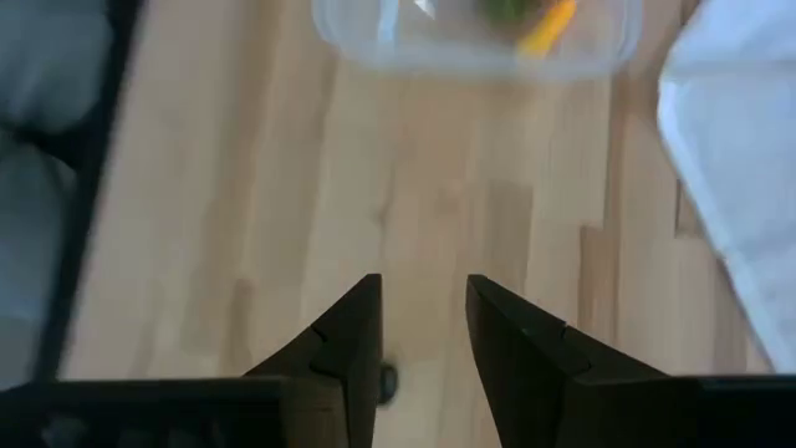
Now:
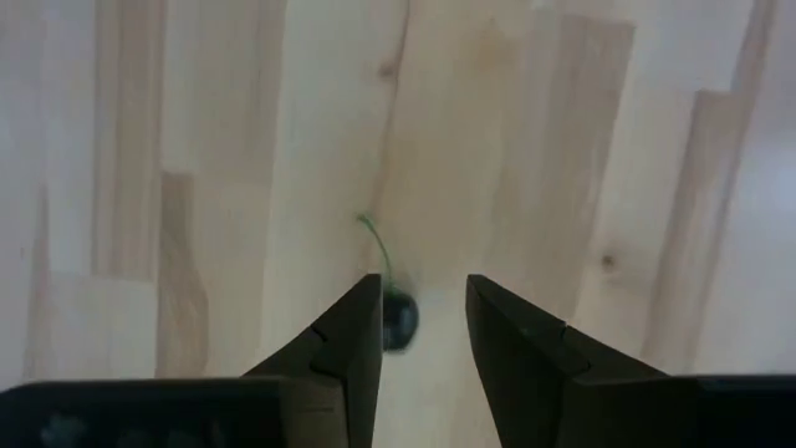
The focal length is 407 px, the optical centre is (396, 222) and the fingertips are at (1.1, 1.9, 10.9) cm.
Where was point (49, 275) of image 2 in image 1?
[153, 349]
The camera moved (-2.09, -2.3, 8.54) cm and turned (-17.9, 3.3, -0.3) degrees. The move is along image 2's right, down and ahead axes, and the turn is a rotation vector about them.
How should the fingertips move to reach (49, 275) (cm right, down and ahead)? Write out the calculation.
In image 1: (153, 349)
Lens distortion: small
Without the rotation = (153, 349) rotated by (17.9, -3.3, 0.3) degrees = (132, 219)
Shift in x = 132 - 49 = 83 px
Pixels from centre = 132 - 396 = -264 px
Depth = (focal length * move right - pixels from centre * move ahead) / shift = (407 * (-2.09) - (-264) * 8.54) / 83 = (-850.63 - (-2254.56)) / 83 = 1403.93 / 83 = 16.9 cm
Right of the camera: about -14.6 cm
Down from the camera: about 2.2 cm
From the fingertips = (right, down, depth) - fingertips = (-14.6, 2.2, 16.9) - (1.1, 1.9, 10.9) = (-15.7, 0.3, 6.0) cm
Between the fingers? no
